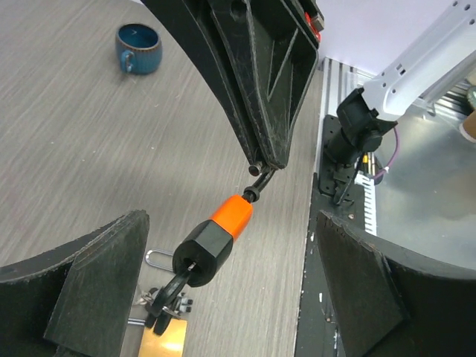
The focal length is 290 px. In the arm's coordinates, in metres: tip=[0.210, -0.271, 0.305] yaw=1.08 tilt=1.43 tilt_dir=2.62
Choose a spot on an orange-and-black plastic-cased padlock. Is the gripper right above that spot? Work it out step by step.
Orange-and-black plastic-cased padlock: at (207, 247)
Where the gripper would land: (231, 217)
Error right in the picture ≈ -0.013 m
Error up in the picture ≈ -0.018 m
Picture right, in the arm's axes = (cos(yaw), sin(yaw)) = (cos(1.08), sin(1.08)) = (0.471, 0.882)
Picture up, in the arm's axes = (-sin(yaw), cos(yaw)) = (-0.882, 0.471)
Move = error right · picture right + error up · picture up = -0.013 · (0.471, 0.882) + (-0.018) · (-0.882, 0.471) = (0.010, -0.020) m
Goal = tip + move = (0.210, -0.271) + (0.010, -0.020) = (0.220, -0.291) m
Distance to move = √(0.010² + (-0.020)²) = 0.022 m
Lined up (within 0.02 m)? 0.022 ≥ 0.02, so no
